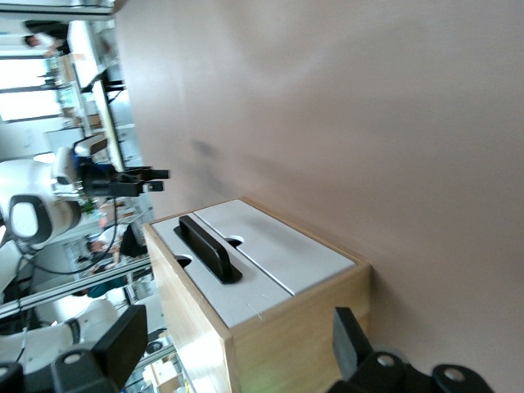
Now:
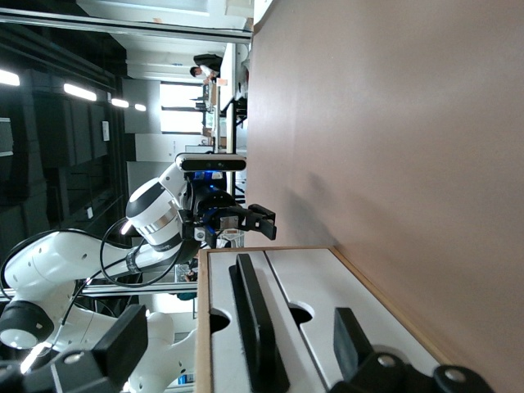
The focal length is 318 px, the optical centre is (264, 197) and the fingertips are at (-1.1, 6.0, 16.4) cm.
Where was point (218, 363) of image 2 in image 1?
[196, 280]
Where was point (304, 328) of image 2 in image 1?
[239, 248]
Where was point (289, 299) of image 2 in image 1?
[224, 236]
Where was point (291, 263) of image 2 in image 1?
[216, 214]
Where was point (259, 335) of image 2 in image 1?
[218, 255]
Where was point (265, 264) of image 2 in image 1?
[198, 220]
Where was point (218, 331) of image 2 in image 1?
[186, 265]
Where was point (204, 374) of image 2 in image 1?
[191, 286]
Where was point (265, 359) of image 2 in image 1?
[225, 267]
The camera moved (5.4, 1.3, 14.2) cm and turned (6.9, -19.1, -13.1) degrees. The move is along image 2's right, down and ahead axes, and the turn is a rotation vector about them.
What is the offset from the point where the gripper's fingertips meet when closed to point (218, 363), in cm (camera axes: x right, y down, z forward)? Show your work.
Match in image 1: (196, 280)
Lens distortion: small
Without the rotation = (196, 280) rotated by (-6.9, 19.1, 13.1) degrees = (280, 314)
Shift in x = 280 - 218 = 62 px
Pixels from centre = 280 - 264 = 16 px
Depth = (focal length · move right - pixels from centre · move ahead) / shift = (318 · 5.4 - 16 · 14.2) / 62 = (1717.2 - 227.2) / 62 = 1490 / 62 = 24.0 cm
Right of the camera ≈ -3.5 cm
Down from the camera ≈ 12.7 cm
From the fingertips = (right, down, depth) - fingertips = (-3.5, 12.7, 24.0) - (-1.1, 6.0, 16.4) = (-2.4, 6.7, 7.6) cm
Between the fingers? no
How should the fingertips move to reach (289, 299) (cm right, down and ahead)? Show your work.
Match in image 1: (224, 236)
Lens distortion: small
Without the rotation = (224, 236) rotated by (-6.9, 19.1, 13.1) degrees = (318, 278)
Shift in x = 318 - 289 = 29 px
Pixels from centre = 318 - 264 = 54 px
Depth = (focal length · move right - pixels from centre · move ahead) / shift = (318 · 5.4 - 54 · 14.2) / 29 = (1717.2 - 766.8) / 29 = 950.4 / 29 = 32.8 cm
Right of the camera = (x - centre x) · depth / focal length = (289 - 264) · 32.8 / 318 = 2.6 cm
Down from the camera = (y - centre y) · depth / focal length = (299 - 197) · 32.8 / 318 = 10.5 cm
From the fingertips = (right, down, depth) - fingertips = (2.6, 10.5, 32.8) - (-1.1, 6.0, 16.4) = (3.7, 4.5, 16.4) cm
Between the fingers? no
